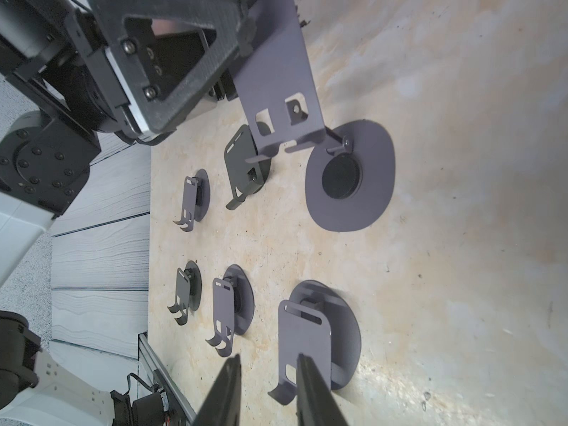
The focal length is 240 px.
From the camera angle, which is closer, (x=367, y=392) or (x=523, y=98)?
(x=523, y=98)

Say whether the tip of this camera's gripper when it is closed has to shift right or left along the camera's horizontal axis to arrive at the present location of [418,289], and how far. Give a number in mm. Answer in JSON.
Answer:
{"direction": "right", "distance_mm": 91}

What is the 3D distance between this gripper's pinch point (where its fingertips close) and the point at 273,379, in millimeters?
196

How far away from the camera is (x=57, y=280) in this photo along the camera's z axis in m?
0.569

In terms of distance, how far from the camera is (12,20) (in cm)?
14.2

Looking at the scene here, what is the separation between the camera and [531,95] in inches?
5.09

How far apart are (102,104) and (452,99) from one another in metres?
0.238

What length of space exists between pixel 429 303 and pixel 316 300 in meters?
0.091

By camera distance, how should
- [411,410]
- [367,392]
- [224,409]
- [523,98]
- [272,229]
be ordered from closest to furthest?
[224,409] < [523,98] < [411,410] < [367,392] < [272,229]

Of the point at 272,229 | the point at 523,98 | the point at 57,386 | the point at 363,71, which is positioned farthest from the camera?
the point at 57,386

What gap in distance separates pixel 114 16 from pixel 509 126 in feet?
0.674

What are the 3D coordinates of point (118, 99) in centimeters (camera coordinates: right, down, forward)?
(-9.8, -6.2, 13.7)

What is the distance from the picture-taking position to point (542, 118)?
0.126m

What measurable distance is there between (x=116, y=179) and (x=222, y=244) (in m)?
0.524

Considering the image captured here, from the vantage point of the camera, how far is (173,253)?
1.658ft

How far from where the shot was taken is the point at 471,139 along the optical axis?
0.474ft

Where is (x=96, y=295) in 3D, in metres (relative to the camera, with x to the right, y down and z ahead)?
(-0.522, 0.214, 0.620)

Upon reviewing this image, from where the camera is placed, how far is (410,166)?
6.57 inches

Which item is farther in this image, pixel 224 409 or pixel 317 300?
pixel 317 300

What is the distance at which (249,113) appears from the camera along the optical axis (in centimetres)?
16.2

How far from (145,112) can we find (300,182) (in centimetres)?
14.4

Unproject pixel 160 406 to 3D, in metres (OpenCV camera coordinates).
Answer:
(-0.252, 0.366, 0.450)

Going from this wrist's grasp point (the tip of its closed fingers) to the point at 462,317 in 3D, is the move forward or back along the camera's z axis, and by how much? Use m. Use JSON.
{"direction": "forward", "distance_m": 0.049}

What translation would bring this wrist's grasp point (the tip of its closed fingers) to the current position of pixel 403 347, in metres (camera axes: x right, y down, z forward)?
(0.085, 0.029, 0.070)

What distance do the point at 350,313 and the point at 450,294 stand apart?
0.231 ft

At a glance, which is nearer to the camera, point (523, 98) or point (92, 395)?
point (523, 98)

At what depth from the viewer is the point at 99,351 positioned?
2.030 ft
